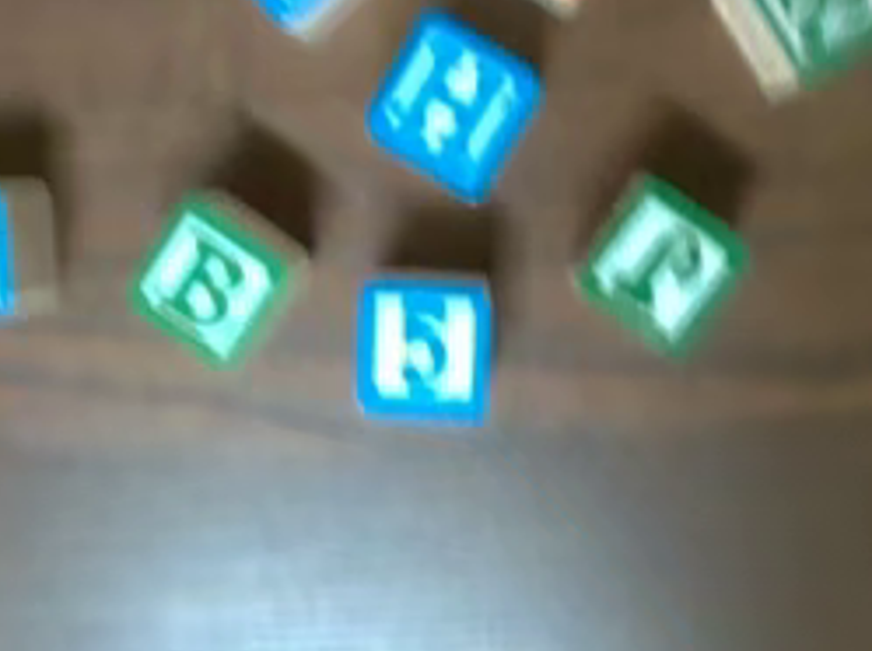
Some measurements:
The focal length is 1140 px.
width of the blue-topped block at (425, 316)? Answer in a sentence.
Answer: I'd say 1.2in.
